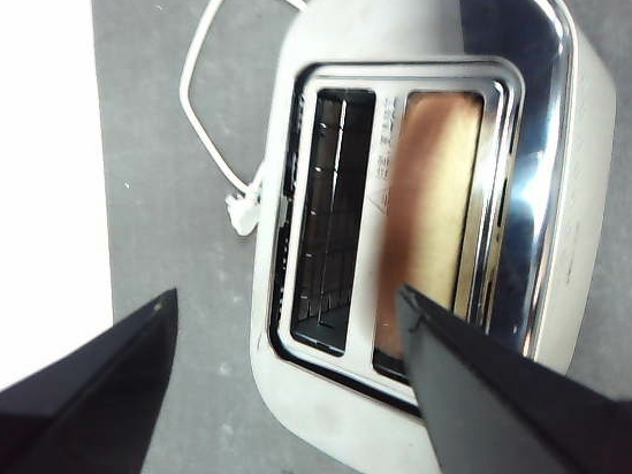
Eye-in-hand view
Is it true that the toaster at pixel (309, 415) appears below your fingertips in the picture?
yes

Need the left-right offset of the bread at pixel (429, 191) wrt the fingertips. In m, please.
0.065 meters to the right

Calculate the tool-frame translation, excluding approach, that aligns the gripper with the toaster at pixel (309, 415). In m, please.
0.011 meters to the right, 0.138 meters down

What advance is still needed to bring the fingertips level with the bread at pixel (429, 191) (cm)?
11.1 centimeters

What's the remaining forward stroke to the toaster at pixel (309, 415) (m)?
0.110 meters

